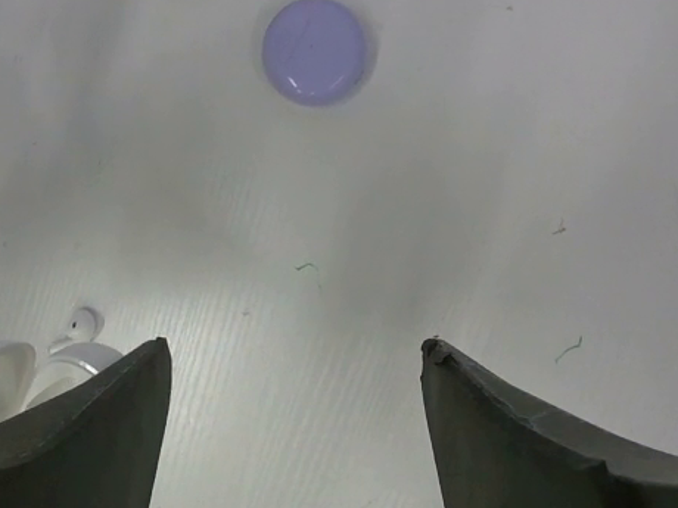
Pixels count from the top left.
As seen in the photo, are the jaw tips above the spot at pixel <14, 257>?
No.

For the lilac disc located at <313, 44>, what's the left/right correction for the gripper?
0.008 meters to the right or so.

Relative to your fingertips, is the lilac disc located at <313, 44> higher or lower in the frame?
In the frame, the lilac disc located at <313, 44> appears higher than the fingertips.

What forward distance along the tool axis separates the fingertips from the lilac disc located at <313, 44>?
Roughly 0.170 meters.

